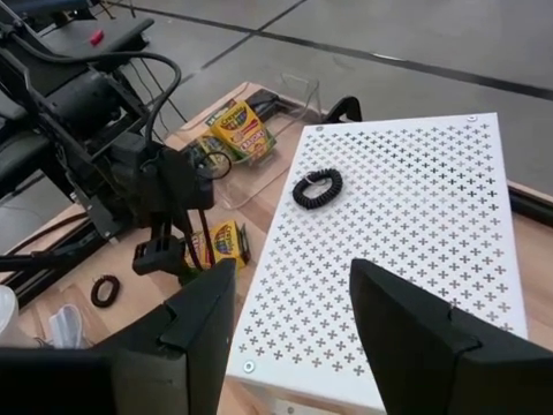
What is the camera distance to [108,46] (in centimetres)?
99.0

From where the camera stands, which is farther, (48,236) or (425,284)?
(48,236)

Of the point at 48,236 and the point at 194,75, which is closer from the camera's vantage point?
the point at 48,236

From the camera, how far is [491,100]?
1954 millimetres

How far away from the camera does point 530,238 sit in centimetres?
46.1

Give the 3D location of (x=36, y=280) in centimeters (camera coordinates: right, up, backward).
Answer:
(-41.9, -12.7, -62.9)

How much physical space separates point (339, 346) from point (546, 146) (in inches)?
71.04

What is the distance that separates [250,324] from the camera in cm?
32.7

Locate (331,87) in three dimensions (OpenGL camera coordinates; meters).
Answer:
(0.356, 0.791, -2.485)

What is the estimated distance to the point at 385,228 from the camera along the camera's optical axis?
356 mm

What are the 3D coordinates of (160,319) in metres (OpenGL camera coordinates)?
(-0.021, -0.020, -0.067)

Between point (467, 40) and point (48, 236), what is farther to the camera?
point (467, 40)

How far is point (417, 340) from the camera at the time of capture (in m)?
0.070

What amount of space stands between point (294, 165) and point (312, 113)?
315mm

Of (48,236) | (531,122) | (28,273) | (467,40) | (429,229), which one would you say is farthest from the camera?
(467,40)

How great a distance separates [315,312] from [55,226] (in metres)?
0.643

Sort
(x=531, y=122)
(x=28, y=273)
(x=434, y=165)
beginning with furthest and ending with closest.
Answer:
1. (x=531, y=122)
2. (x=28, y=273)
3. (x=434, y=165)

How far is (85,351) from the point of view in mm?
35

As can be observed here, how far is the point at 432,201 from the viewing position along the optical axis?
0.362 meters

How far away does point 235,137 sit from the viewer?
659 millimetres

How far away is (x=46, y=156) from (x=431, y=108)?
185.5 cm

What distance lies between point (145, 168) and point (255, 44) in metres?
3.254

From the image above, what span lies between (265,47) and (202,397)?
3411 mm
